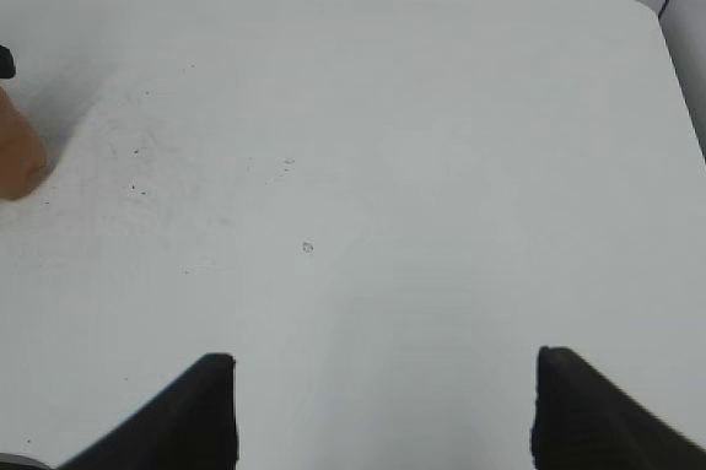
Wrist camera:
Operator: Please estimate the fingertips' distance from the bottle near column 14, row 152. [cm]
Robot: 37.0 centimeters.
